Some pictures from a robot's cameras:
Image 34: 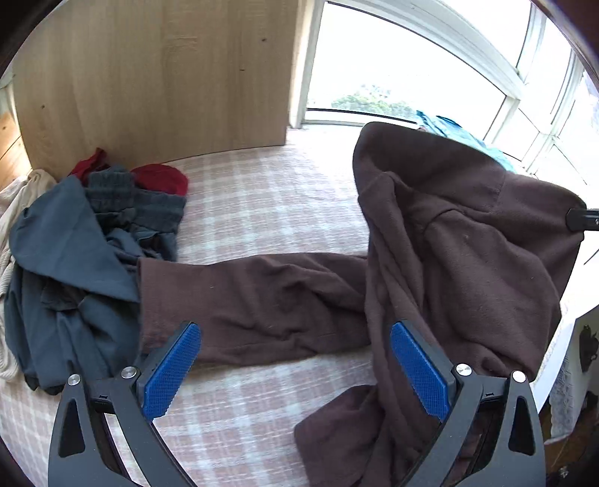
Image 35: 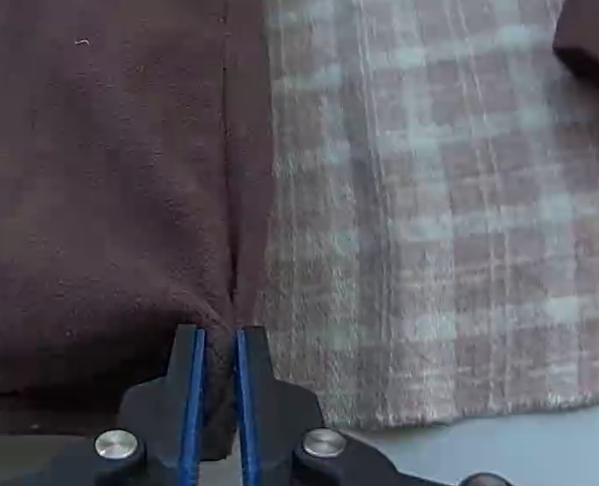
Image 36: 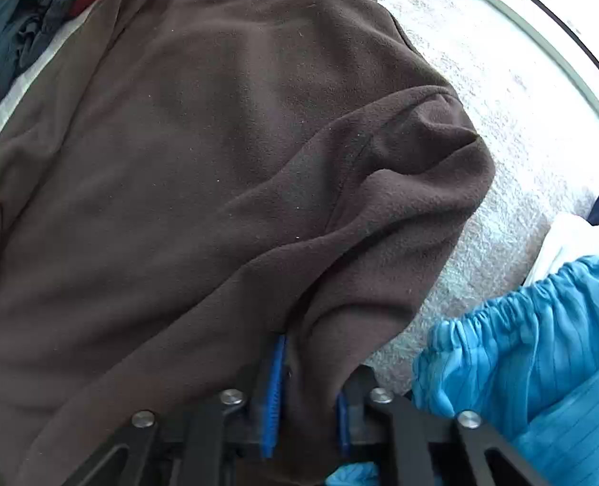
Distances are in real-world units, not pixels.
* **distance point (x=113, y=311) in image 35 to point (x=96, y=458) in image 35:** 4.9 cm
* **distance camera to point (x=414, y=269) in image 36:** 10.2 cm
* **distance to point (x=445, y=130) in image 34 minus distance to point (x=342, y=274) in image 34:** 9.7 cm
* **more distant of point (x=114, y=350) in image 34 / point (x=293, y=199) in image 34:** Point (x=293, y=199) in image 34
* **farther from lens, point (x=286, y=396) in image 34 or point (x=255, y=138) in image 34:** Point (x=255, y=138) in image 34
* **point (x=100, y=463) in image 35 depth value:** 7.3 cm
